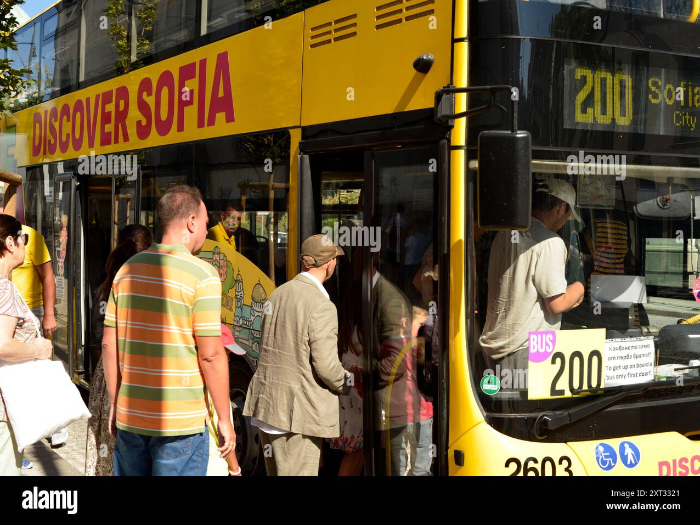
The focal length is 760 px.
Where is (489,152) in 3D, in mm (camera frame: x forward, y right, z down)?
(3327, 605, -480)

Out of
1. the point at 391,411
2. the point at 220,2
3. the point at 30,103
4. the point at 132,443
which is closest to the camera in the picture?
the point at 132,443

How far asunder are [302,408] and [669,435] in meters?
1.91

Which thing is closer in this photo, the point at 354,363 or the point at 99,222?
the point at 354,363

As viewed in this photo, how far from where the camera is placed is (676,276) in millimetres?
4029

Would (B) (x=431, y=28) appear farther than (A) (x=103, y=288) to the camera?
No

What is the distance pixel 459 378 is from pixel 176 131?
3.84 meters

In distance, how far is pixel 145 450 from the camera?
360cm

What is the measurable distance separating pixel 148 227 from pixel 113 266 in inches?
80.0

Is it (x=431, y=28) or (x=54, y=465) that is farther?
(x=54, y=465)

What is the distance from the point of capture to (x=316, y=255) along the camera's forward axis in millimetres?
4375

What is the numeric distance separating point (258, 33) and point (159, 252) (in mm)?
2466

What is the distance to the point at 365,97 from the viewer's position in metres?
4.42

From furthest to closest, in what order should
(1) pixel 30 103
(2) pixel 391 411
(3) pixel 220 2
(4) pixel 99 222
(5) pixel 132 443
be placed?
(1) pixel 30 103 > (4) pixel 99 222 > (3) pixel 220 2 > (2) pixel 391 411 > (5) pixel 132 443

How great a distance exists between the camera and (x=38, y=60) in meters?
10.1

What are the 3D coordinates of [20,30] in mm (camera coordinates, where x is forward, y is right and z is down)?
(11062, -4763, -3347)

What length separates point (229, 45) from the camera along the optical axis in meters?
5.79

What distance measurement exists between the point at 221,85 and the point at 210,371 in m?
3.03

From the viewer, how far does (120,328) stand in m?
3.65

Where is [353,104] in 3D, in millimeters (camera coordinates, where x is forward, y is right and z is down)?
(4516, 18, -933)

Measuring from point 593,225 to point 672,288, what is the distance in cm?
66

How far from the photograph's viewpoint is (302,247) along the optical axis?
4.45 metres

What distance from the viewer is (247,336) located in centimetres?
550
